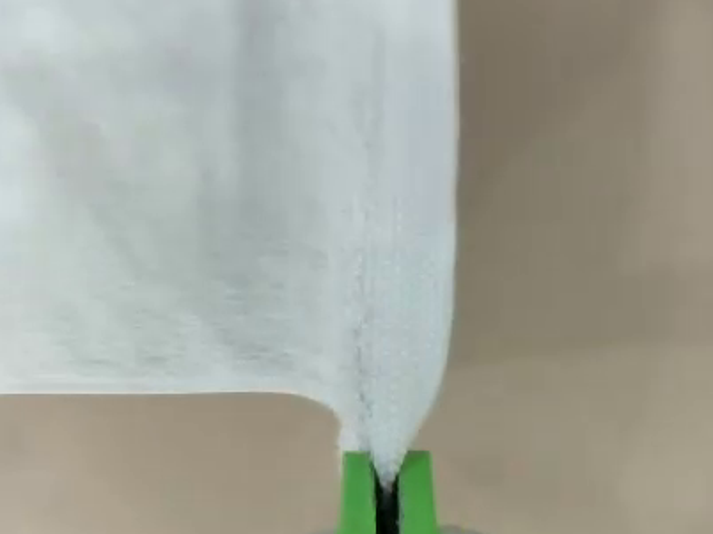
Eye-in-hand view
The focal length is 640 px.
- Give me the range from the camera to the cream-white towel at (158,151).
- About 23.8 cm from the camera.
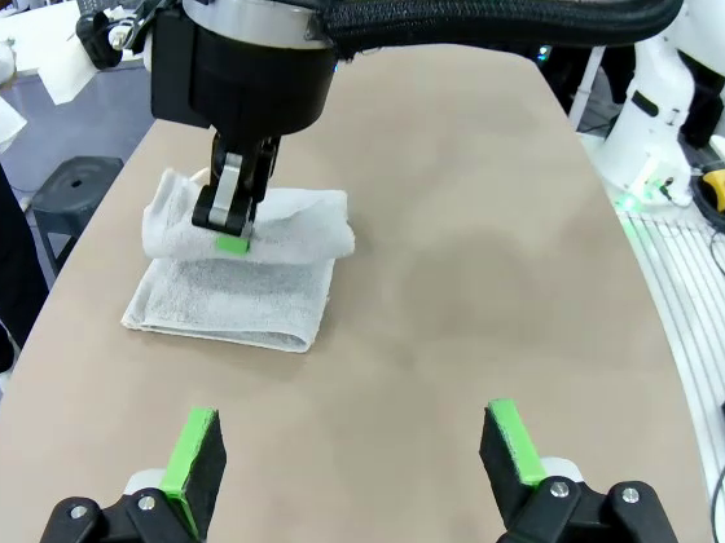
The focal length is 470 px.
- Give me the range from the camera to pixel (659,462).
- About 30.8 cm from the camera.
